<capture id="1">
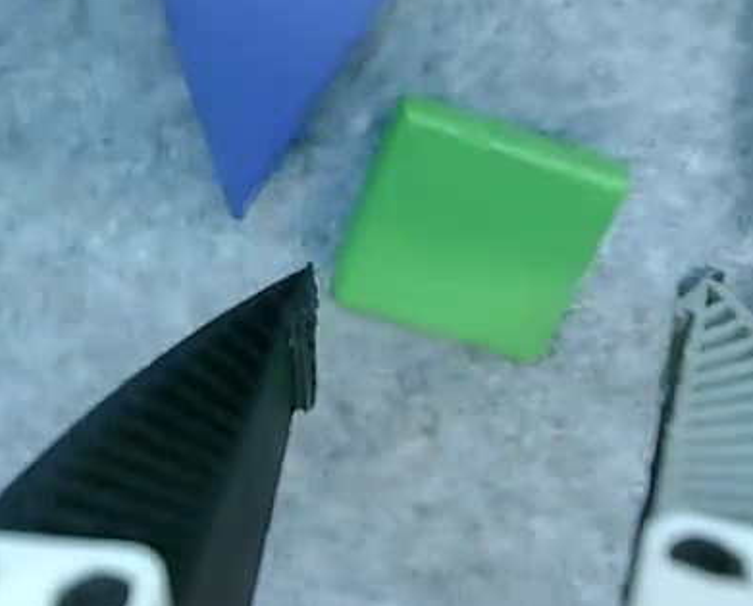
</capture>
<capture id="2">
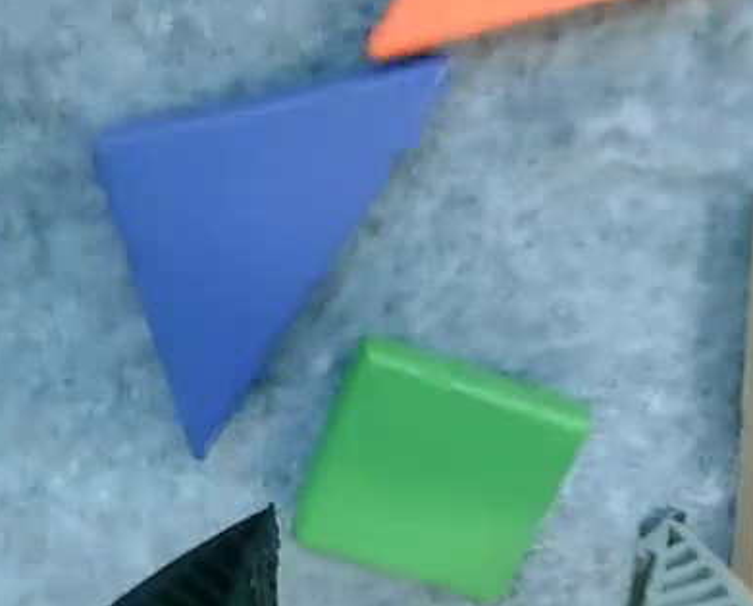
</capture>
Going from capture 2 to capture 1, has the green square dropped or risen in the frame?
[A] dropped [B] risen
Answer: B
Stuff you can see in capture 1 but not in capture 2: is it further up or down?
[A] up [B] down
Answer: B
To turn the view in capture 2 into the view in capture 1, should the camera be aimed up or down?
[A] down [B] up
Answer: A
